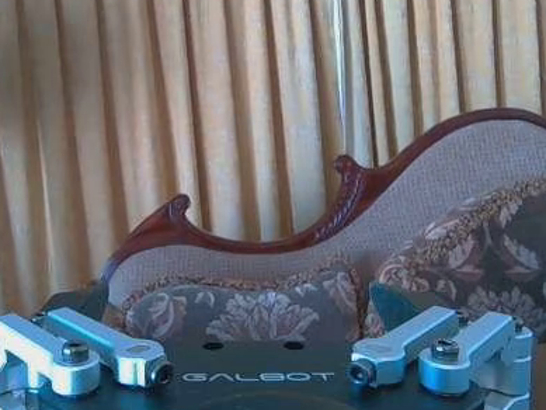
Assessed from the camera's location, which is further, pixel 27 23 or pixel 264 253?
pixel 27 23

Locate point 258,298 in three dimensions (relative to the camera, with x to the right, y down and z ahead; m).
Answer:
(-0.044, 0.270, 1.637)

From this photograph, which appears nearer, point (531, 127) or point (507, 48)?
point (531, 127)

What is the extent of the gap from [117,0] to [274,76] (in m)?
0.735

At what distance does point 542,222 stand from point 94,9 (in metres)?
1.819

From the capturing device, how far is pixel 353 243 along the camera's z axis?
1.866 metres

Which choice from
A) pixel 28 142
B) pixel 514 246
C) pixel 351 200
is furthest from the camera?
pixel 28 142

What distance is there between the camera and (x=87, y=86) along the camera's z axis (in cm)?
224.5

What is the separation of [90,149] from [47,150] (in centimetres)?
18.6

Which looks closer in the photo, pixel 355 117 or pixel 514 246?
pixel 514 246

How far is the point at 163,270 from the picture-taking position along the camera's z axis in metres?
1.729

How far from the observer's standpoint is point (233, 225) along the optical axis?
2.382 m

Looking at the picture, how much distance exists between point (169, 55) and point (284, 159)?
660mm

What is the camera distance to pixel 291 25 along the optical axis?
230.6cm

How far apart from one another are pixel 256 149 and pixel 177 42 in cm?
56.1

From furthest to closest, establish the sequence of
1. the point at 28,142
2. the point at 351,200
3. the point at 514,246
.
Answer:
the point at 28,142 > the point at 351,200 > the point at 514,246

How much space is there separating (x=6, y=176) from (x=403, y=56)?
1786 mm

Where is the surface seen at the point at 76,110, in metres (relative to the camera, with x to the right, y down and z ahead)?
(-0.833, -0.401, 2.253)

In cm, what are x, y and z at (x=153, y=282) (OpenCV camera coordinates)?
(-36.7, 23.8, 168.8)

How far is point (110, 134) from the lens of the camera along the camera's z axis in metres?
2.290

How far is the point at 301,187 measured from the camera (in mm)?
2407

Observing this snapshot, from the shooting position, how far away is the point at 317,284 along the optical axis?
5.509ft

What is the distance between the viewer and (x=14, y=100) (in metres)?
2.206
